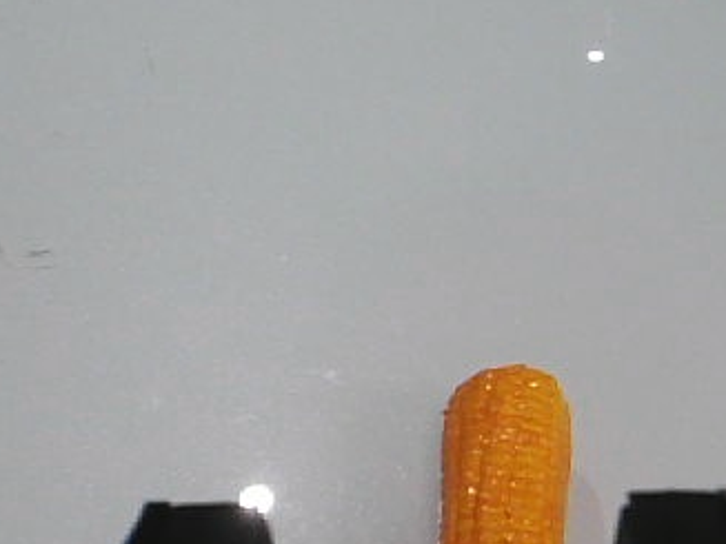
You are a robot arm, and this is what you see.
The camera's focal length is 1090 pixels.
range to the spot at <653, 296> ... 44 cm.
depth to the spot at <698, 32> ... 56 cm.
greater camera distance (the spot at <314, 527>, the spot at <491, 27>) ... The spot at <491, 27>.
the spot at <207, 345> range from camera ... 45 cm.
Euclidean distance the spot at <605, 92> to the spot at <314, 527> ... 27 cm.
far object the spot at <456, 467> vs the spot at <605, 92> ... The spot at <605, 92>.
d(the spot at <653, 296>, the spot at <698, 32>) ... 18 cm.
